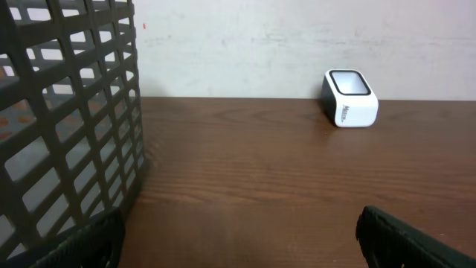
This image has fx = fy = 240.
To fit around the white scanner, the fingers should spread 12.4 centimeters.
The z-distance from the camera to the white scanner is 45.6 centimeters.
